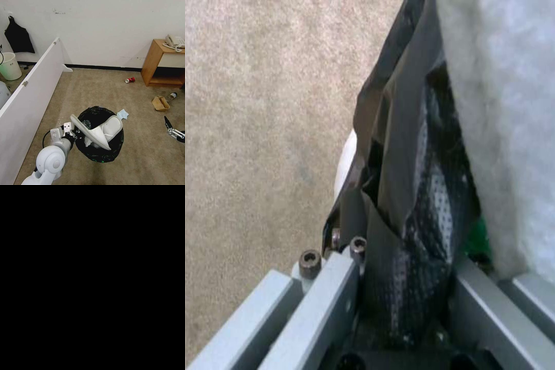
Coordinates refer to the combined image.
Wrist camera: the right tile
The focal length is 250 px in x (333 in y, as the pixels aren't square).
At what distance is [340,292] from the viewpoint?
0.07 metres

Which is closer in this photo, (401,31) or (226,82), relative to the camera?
(401,31)

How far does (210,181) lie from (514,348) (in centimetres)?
39.8

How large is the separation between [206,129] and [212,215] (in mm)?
104

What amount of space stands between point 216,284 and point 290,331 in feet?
1.08

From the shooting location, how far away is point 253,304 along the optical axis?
66 millimetres

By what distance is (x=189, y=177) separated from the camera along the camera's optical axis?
342mm

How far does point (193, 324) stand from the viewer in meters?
0.30

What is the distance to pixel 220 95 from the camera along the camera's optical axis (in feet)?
1.29

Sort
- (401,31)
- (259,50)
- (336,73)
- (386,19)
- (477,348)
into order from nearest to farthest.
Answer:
(477,348) → (401,31) → (259,50) → (336,73) → (386,19)

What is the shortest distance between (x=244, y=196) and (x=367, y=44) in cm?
38.7

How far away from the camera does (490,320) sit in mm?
68

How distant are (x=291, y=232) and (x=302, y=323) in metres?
0.34

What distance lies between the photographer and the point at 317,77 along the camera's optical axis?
49.2 centimetres

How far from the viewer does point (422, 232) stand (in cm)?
7.3

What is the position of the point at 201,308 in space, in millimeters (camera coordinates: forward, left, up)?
(307, 216, -119)

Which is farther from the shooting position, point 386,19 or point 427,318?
point 386,19

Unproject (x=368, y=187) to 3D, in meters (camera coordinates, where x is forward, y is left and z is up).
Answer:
(0.113, 0.001, -0.001)

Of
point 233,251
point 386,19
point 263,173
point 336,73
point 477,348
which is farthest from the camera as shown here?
point 386,19

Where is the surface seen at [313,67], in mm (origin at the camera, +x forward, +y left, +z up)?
(494, 114, 176)

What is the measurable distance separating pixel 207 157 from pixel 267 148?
87 mm

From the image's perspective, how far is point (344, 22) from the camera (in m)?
0.57

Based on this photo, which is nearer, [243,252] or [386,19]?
[243,252]
